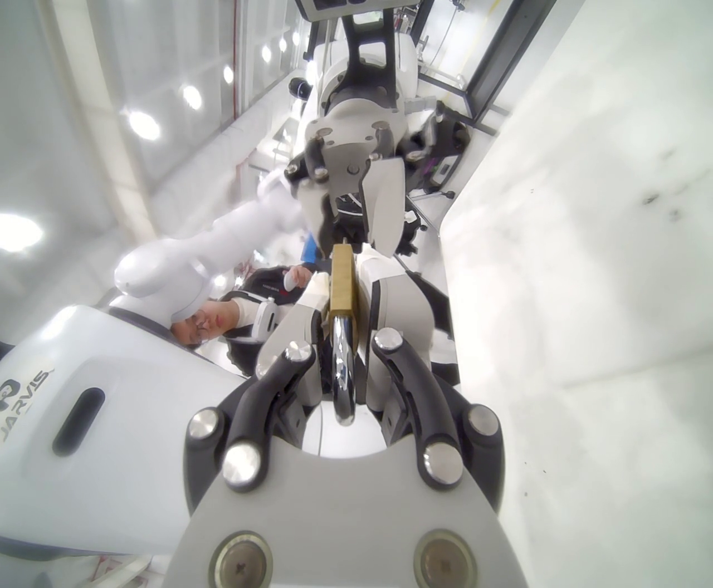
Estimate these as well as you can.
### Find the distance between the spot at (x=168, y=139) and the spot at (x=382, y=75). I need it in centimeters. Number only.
431.0

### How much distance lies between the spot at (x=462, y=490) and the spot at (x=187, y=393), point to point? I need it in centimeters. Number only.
36.5

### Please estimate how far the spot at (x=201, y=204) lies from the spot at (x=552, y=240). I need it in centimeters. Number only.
457.4

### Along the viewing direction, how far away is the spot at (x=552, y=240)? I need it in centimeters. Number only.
25.3

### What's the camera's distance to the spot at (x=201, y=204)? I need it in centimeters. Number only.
393.8

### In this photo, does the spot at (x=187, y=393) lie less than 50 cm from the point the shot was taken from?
Yes

